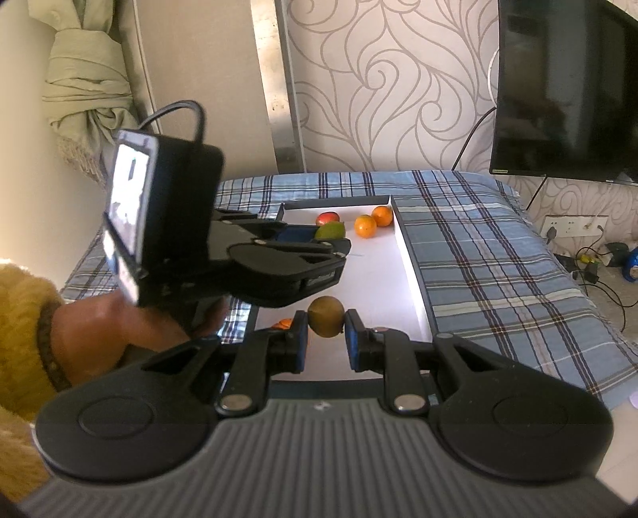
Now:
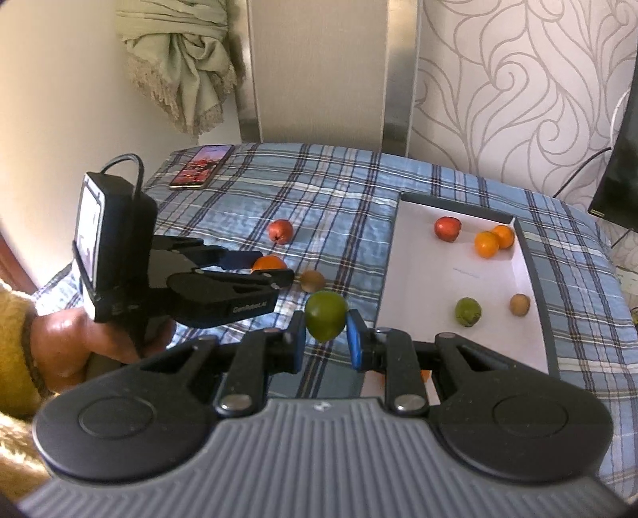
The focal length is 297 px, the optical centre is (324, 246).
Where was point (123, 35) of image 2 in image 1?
[49, 118]
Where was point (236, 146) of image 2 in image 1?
hidden
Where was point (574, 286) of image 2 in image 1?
[467, 240]
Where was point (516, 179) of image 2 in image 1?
[411, 164]
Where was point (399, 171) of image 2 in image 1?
[290, 186]
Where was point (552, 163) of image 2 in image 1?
[443, 140]
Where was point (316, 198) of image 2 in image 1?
hidden
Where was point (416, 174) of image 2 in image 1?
[305, 185]
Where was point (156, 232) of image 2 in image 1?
hidden
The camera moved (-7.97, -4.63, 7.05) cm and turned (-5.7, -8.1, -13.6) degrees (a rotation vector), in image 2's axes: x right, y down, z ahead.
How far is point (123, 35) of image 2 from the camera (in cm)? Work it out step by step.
Match in image 1: (49, 118)
Lens distortion: too large to triangulate
Depth ~ 37.5 cm
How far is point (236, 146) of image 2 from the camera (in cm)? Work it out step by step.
Match in image 1: hidden, so can't triangulate
Depth ~ 58.0 cm
